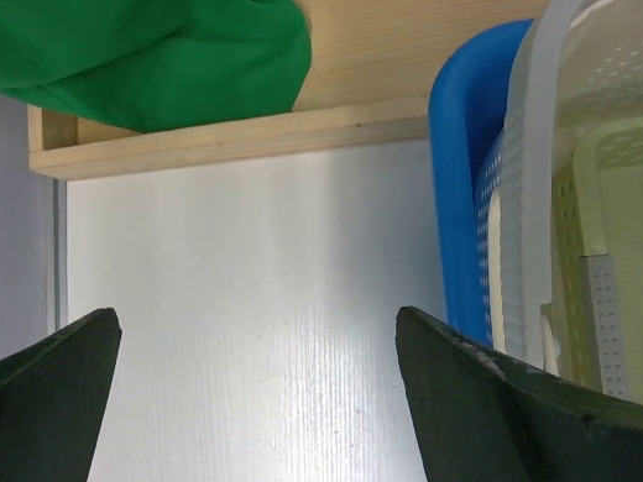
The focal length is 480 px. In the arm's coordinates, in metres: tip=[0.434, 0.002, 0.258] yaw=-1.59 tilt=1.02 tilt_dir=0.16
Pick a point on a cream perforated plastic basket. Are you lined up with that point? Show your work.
Cream perforated plastic basket: at (580, 82)
Spot straight below the gripper: (345, 311)
Offset right in the image ~ 0.130 m
Offset up in the image ~ 0.108 m
Image right, in the arm's axes = (cos(yaw), sin(yaw)) = (cos(-1.59), sin(-1.59)) = (-0.019, -1.000)
Image up, in the arm's axes = (-sin(yaw), cos(yaw)) = (1.000, -0.019)
Move = offset right * image right + offset up * image up = 0.130 * (-0.019, -1.000) + 0.108 * (1.000, -0.019) = (0.106, -0.132) m
New position = tip + move = (0.434, 0.002) + (0.106, -0.132) = (0.540, -0.130) m
Distance to move = sqrt(0.106**2 + (-0.132)**2) = 0.169 m
Lined up (within 0.02 m)? 0.169 >= 0.02, so no
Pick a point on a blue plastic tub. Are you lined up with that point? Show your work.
Blue plastic tub: at (468, 108)
Spot straight below the gripper: (345, 311)
Offset right in the image ~ 0.082 m
Offset up in the image ~ 0.105 m
Image right, in the arm's axes = (cos(yaw), sin(yaw)) = (cos(-1.59), sin(-1.59)) = (-0.019, -1.000)
Image up, in the arm's axes = (-sin(yaw), cos(yaw)) = (1.000, -0.019)
Move = offset right * image right + offset up * image up = 0.082 * (-0.019, -1.000) + 0.105 * (1.000, -0.019) = (0.103, -0.084) m
New position = tip + move = (0.434, 0.002) + (0.103, -0.084) = (0.537, -0.082) m
Distance to move = sqrt(0.103**2 + (-0.084)**2) = 0.133 m
Lined up (within 0.02 m)? 0.133 >= 0.02, so no
